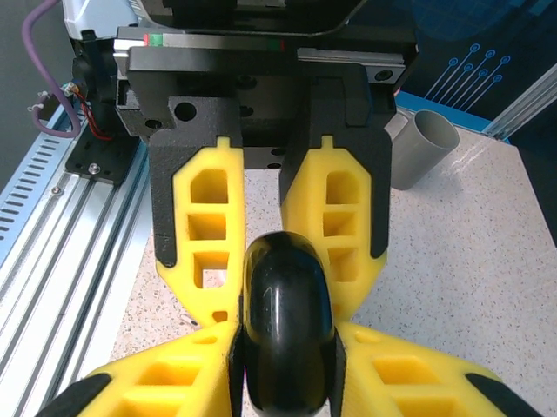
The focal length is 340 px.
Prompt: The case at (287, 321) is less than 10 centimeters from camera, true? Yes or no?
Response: yes

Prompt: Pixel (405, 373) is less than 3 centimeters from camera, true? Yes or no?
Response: no

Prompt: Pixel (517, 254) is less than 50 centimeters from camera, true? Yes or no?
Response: no

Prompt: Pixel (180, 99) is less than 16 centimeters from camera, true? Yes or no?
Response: yes

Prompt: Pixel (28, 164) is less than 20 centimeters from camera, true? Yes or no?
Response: no

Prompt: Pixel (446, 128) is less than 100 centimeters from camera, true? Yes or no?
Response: yes

